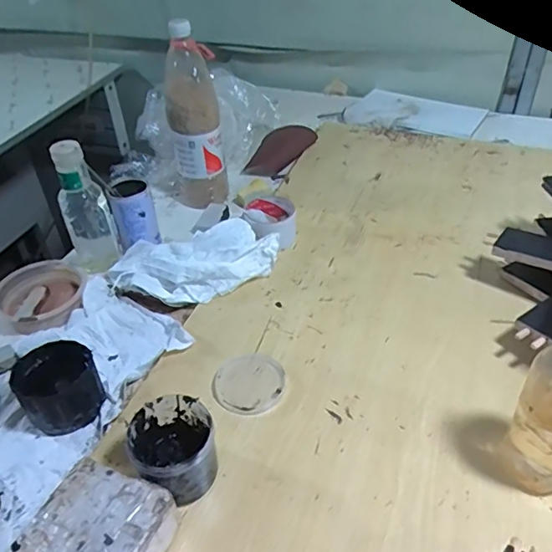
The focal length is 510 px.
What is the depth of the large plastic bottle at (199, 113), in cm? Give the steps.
Edge pixels: (181, 18), (203, 209)
Physical size ≈ 33.0 cm
Size in pixels = √((203 − 181)² + (209 − 18)²) = 192 px
Depth = focal length × physical size ÷ size in pixels = 510 × 33.0 ÷ 192 = 87.7 cm
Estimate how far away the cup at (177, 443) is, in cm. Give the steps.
Edge pixels: (177, 393), (177, 506)
Physical size ≈ 11.2 cm
Size in pixels = 506 − 393 = 113 px
Depth = focal length × physical size ÷ size in pixels = 510 × 11.2 ÷ 113 = 50.5 cm
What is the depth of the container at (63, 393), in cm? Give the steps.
Edge pixels: (40, 346), (76, 430)
Physical size ≈ 10.7 cm
Size in pixels = √((76 − 40)² + (430 − 346)²) = 91 px
Depth = focal length × physical size ÷ size in pixels = 510 × 10.7 ÷ 91 = 60.0 cm
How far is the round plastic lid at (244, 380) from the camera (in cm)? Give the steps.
Edge pixels: (211, 385), (285, 385)
Physical size ≈ 8.8 cm
Size in pixels = 285 − 211 = 74 px
Depth = focal length × physical size ÷ size in pixels = 510 × 8.8 ÷ 74 = 60.6 cm
